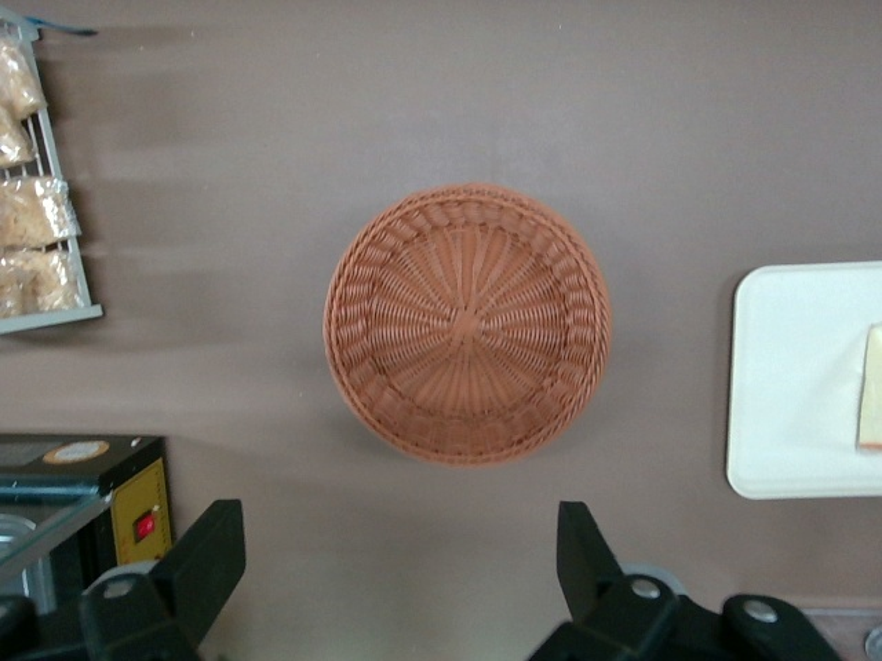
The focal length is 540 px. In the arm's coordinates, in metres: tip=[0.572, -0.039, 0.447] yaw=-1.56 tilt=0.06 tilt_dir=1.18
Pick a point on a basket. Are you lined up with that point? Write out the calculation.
Basket: pixel (466, 322)
Where the gripper would land: (453, 329)
Offset right in the picture ≈ 0.014 m
Offset up in the picture ≈ 0.007 m
Picture right, in the arm's axes = (cos(yaw), sin(yaw)) = (cos(-1.56), sin(-1.56)) = (0.011, -1.000)
Picture up, in the arm's axes = (-sin(yaw), cos(yaw)) = (1.000, 0.011)
Move = offset right · picture right + offset up · picture up = 0.014 · (0.011, -1.000) + 0.007 · (1.000, 0.011) = (0.007, -0.014) m
Goal = tip + move = (0.572, -0.039) + (0.007, -0.014) = (0.579, -0.053) m
Length of the move = √(0.007² + (-0.014)²) = 0.016 m
Lined up (within 0.02 m)? 0.016 < 0.02, so yes
